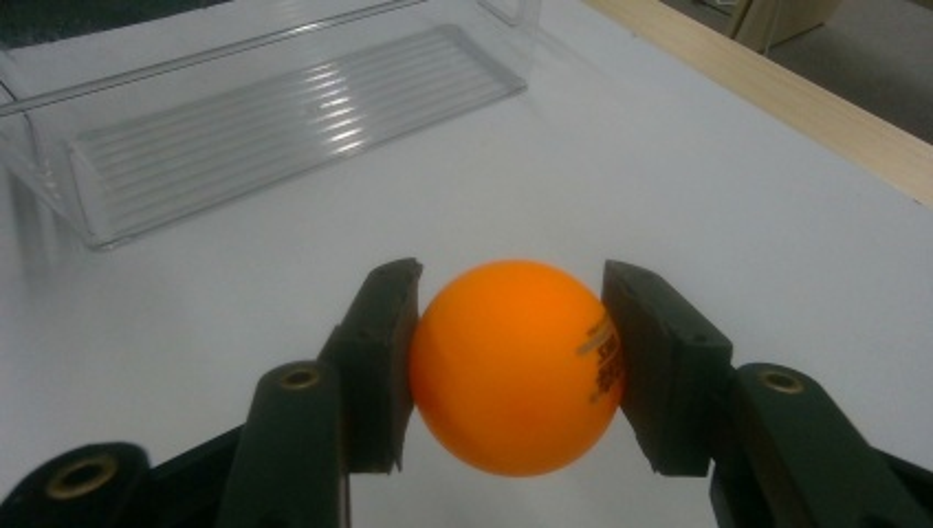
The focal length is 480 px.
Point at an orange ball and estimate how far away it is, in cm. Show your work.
Position in the image: (516, 350)
Edge pixels: (516, 262), (516, 474)
Size in the image = 474 - 262 = 212 px
Real size: about 3.5 cm
Distance = focal length * real size / size in the image = 480 * 3.5 / 212 = 7.9 cm
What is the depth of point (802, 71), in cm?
157.5
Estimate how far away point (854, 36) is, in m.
1.70
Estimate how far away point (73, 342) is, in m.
0.19
